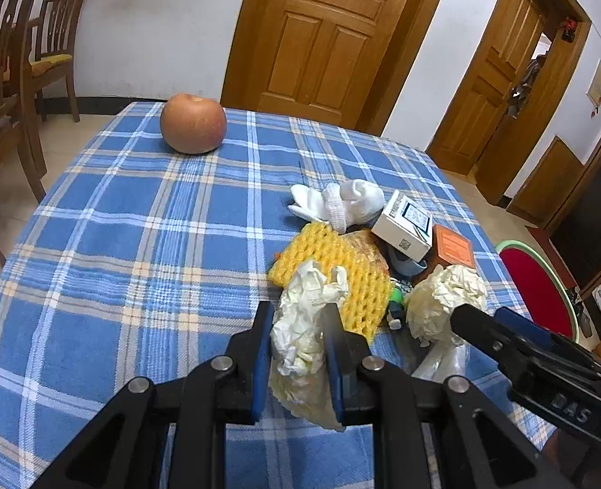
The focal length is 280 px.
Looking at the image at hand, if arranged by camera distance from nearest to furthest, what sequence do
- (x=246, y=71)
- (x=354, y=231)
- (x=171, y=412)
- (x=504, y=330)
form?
(x=171, y=412) → (x=504, y=330) → (x=354, y=231) → (x=246, y=71)

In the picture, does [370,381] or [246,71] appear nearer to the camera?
[370,381]

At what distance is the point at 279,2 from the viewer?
1.151 metres

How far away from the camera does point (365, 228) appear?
25.1cm

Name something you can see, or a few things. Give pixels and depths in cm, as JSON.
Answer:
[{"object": "crumpled cream paper wad", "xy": [305, 329], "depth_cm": 10.3}, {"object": "table", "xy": [123, 234], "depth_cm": 18.9}, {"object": "apple", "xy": [192, 123], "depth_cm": 24.9}]

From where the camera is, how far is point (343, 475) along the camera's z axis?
0.117 meters

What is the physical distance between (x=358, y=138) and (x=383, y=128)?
1.298 m

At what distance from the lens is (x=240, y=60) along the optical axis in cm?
129.1

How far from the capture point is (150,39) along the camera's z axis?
103.8 cm

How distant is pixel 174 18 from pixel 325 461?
1.688 m

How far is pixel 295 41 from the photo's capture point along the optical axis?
1.338 metres

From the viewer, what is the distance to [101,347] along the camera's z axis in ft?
0.423

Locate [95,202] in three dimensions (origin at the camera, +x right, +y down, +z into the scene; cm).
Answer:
(-18.4, -3.7, 20.0)

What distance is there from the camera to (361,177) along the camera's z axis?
34.5 cm

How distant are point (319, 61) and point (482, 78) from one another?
1.250m

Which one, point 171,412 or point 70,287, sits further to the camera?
point 70,287

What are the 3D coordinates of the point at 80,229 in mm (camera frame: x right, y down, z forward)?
(-180, -11, 176)

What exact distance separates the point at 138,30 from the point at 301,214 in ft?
5.280
